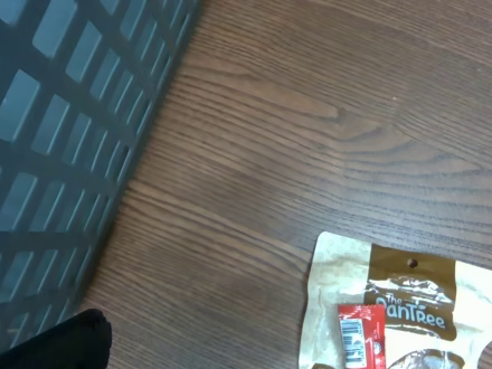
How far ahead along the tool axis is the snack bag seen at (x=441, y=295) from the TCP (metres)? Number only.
0.147
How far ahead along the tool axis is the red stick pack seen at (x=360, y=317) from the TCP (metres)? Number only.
0.127
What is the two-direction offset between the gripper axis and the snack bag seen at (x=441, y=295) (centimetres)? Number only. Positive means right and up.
(11.1, -11.4)
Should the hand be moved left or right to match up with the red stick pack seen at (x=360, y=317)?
right
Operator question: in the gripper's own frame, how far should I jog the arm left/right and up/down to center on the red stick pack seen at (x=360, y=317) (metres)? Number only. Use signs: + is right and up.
(0.046, -0.116)
